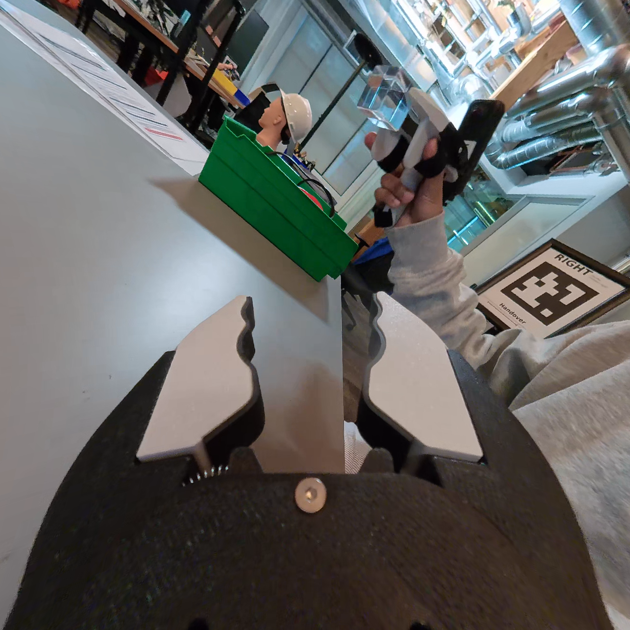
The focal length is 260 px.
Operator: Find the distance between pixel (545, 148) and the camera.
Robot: Along the camera's viewing axis, pixel (545, 148) is 2805 mm out.
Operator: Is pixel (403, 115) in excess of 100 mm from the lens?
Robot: yep
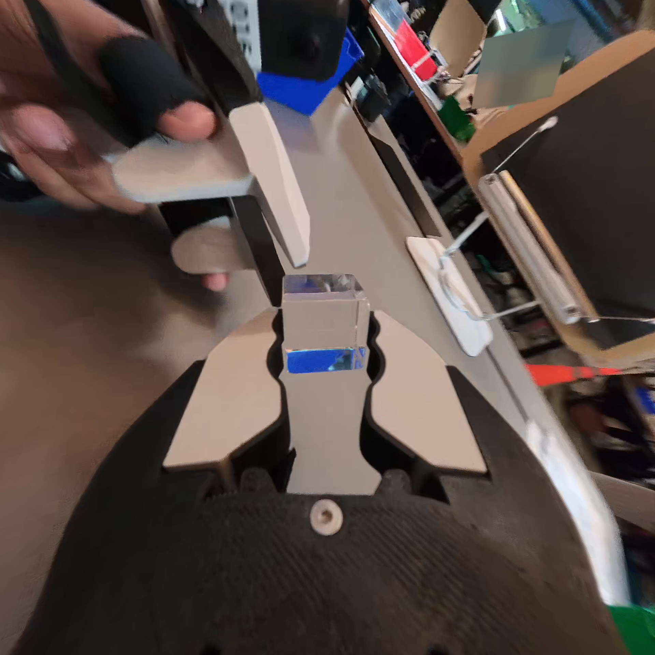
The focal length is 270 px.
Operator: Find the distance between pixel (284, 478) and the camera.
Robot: Along the camera's viewing axis, pixel (284, 478) is 169 mm out.
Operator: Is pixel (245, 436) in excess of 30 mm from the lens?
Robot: yep
